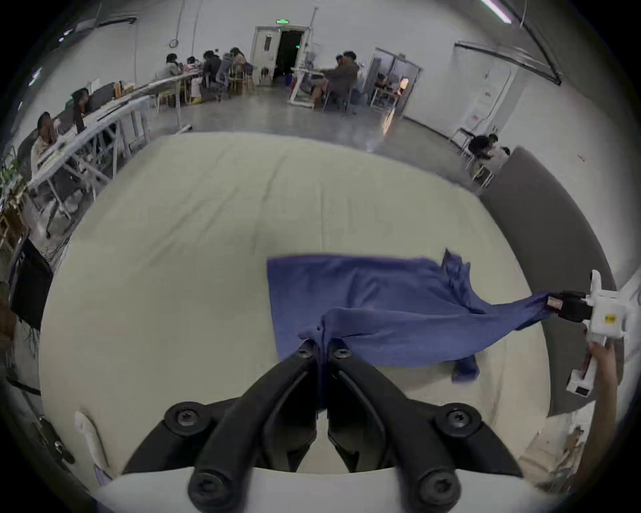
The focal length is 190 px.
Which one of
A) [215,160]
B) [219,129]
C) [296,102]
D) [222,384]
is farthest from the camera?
[296,102]

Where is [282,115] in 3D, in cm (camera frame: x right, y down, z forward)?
(-59.9, -223.9, 242.8)

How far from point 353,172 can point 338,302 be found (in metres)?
0.537

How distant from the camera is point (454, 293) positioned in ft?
1.385

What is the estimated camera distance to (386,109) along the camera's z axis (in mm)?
4917

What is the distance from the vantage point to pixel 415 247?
1.604ft

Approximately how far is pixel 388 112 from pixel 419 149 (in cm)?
309.0

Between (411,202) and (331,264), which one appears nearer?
(331,264)

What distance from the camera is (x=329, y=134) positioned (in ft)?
7.396

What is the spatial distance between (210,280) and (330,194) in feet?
1.285

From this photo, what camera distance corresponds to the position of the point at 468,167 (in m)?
3.598

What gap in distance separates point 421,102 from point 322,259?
760.3 cm

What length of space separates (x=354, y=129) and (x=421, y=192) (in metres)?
2.728

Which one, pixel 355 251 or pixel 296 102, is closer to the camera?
pixel 355 251

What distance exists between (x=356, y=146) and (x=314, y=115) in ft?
4.084

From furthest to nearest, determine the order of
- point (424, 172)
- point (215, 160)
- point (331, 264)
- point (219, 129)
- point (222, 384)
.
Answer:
point (219, 129) → point (424, 172) → point (215, 160) → point (331, 264) → point (222, 384)

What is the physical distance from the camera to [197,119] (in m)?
1.982

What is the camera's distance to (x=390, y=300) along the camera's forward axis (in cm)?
36.9

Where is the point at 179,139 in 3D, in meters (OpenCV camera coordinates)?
(-0.642, -0.535, 0.595)

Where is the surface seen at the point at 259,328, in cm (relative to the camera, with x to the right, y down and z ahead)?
(-10.2, 11.8, 29.2)

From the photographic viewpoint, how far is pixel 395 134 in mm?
3225

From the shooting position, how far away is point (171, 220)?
1.188 feet

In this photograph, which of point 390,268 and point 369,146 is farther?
point 369,146
